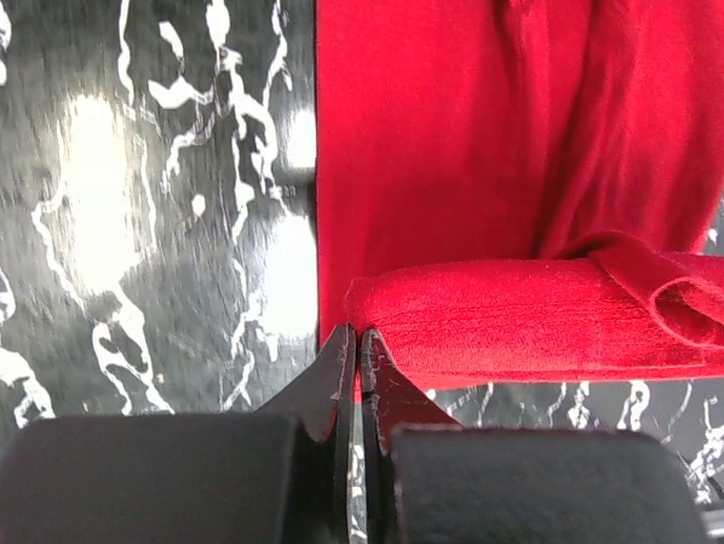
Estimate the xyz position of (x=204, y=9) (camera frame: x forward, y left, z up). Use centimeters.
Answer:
(18.8, 6.3, 10.4)

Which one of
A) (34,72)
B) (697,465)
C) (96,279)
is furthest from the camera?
(697,465)

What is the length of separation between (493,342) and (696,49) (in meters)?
0.21

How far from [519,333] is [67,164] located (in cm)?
19.1

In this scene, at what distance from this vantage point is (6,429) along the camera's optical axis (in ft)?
0.77

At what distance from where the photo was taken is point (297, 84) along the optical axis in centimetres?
20.7

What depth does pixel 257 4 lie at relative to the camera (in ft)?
0.63

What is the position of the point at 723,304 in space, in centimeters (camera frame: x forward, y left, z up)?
(14.0, -11.0, -1.0)

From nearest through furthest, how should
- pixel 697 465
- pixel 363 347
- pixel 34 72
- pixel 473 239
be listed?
pixel 363 347 < pixel 34 72 < pixel 473 239 < pixel 697 465

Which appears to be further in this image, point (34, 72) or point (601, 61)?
point (601, 61)

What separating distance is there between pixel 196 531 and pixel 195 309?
22.0 centimetres

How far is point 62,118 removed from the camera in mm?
190

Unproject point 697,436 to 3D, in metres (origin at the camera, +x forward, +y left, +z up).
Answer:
(0.387, -0.282, -0.138)

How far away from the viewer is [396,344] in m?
0.15

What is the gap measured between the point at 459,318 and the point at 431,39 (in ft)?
0.43

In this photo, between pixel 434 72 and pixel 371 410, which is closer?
pixel 371 410

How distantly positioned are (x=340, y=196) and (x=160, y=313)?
105 mm

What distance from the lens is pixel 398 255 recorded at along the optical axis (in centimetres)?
24.4

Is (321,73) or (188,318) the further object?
(188,318)

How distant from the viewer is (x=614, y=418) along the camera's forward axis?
0.35 metres

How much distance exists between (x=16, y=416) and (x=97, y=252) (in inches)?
3.90

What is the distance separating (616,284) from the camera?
0.15m

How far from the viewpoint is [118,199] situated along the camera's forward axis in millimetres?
207
